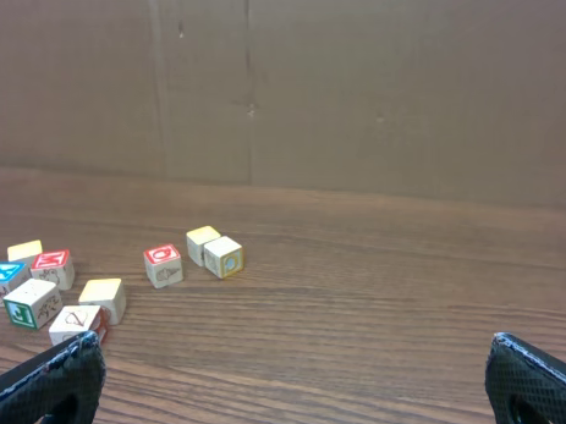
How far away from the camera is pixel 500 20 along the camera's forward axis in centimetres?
49.4

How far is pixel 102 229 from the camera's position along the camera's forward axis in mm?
520

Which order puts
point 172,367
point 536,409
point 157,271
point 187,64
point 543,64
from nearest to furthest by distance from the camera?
point 536,409 < point 172,367 < point 157,271 < point 543,64 < point 187,64

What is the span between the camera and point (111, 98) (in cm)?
63.5

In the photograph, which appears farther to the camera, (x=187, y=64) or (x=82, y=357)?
(x=187, y=64)

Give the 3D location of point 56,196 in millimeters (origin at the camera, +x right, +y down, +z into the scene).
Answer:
(-344, -24, 609)

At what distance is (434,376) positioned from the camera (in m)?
0.308

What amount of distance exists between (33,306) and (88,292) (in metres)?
0.045

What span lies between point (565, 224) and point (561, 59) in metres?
0.218

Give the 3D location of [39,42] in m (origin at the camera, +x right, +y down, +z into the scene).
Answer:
(-0.379, -0.265, 0.619)

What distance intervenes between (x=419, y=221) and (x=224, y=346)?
0.323 metres

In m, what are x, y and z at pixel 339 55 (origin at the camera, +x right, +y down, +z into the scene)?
(0.079, -0.218, 0.547)

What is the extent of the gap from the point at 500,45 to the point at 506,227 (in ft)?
0.786

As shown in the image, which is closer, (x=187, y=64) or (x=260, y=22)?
(x=260, y=22)

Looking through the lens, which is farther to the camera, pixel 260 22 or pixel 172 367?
pixel 260 22

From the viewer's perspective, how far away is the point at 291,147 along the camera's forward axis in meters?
0.613

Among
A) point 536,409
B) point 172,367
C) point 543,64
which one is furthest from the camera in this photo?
point 543,64

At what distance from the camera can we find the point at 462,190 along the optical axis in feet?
1.941

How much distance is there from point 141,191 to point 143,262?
208 mm

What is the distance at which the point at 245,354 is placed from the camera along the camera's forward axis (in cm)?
33.0

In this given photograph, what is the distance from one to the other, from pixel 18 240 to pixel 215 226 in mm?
240

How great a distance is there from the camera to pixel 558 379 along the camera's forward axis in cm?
7.0

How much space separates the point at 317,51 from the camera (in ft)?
1.806
